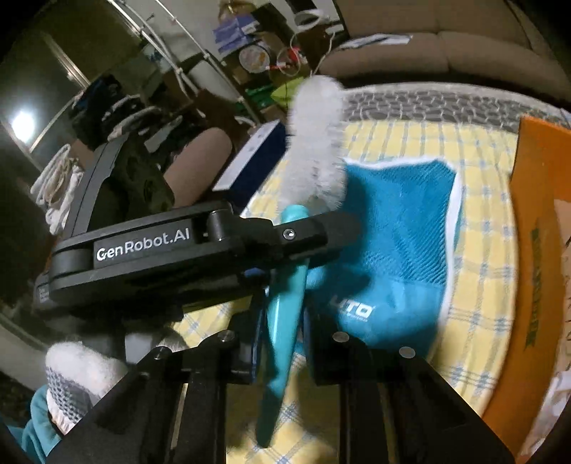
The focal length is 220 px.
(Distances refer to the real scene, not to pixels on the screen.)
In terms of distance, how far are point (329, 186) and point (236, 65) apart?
1710 mm

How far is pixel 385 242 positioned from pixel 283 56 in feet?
4.416

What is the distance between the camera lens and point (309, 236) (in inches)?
3.17

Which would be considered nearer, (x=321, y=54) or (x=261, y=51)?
(x=321, y=54)

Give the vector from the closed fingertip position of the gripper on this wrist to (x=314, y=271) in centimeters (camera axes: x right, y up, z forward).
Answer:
(3.2, 0.4, 7.7)

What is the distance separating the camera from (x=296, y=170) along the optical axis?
5.81 inches

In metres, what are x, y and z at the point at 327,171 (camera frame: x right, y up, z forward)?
(0.030, 0.042, 0.136)

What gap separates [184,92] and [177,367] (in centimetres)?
115.4

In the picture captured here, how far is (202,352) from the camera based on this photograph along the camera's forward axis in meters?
0.071

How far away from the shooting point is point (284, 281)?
0.108 metres

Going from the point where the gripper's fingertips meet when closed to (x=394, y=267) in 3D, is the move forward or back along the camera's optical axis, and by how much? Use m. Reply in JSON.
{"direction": "forward", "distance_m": 0.039}

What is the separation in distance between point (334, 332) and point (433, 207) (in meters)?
0.159

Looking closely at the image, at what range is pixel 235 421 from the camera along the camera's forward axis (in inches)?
6.63

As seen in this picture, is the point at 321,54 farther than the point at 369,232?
Yes

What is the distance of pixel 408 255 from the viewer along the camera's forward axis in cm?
16.6

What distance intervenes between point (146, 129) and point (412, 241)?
96.5 centimetres

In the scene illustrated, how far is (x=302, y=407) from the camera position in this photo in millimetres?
153

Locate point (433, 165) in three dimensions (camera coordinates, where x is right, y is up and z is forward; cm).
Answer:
(16.1, 7.5, 18.1)

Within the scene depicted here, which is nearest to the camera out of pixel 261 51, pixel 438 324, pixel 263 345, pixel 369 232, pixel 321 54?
pixel 263 345

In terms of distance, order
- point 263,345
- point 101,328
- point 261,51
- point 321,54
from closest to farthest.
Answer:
point 101,328 < point 263,345 < point 321,54 < point 261,51

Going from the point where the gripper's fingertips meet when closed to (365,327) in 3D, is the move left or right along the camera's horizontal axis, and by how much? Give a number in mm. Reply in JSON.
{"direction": "right", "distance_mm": 67}

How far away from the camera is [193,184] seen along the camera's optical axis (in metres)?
0.713

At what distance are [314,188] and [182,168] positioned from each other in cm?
71.5

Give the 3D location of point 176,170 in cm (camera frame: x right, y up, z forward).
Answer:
(-37.4, 24.2, 70.4)

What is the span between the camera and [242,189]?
0.748 m

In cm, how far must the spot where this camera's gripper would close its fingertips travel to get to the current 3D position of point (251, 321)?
3.8
